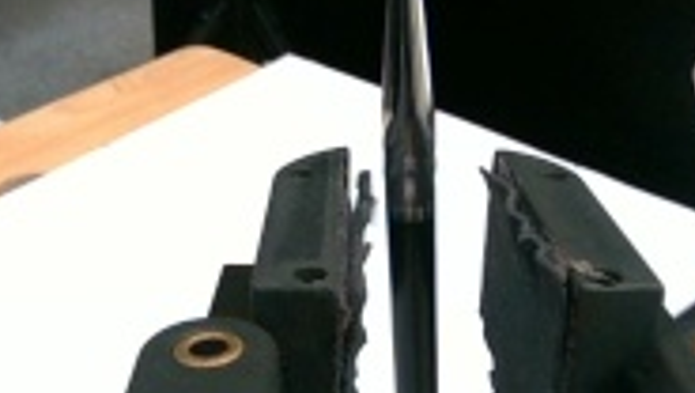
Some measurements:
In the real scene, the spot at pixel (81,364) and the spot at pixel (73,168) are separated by 17 centimetres, point to point.
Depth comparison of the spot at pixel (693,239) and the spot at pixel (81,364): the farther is the spot at pixel (693,239).
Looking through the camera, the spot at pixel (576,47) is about 118 centimetres away.
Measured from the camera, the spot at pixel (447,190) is 53 centimetres away.
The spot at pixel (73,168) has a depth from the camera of 51 centimetres.
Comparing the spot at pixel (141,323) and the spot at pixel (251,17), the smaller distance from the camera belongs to the spot at pixel (141,323).
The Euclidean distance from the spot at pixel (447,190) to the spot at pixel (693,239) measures 16 centimetres.
